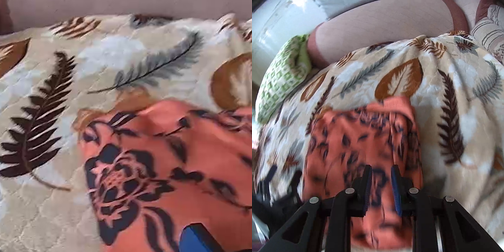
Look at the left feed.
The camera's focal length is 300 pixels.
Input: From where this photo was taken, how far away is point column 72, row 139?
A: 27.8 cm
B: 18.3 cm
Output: A: 27.8 cm
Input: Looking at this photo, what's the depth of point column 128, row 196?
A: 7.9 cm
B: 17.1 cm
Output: B: 17.1 cm
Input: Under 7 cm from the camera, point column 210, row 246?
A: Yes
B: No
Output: B: No
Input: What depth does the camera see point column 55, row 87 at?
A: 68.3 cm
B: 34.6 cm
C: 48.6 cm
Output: B: 34.6 cm
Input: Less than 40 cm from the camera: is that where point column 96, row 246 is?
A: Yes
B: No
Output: A: Yes
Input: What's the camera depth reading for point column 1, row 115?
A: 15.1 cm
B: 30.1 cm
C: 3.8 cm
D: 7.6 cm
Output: B: 30.1 cm
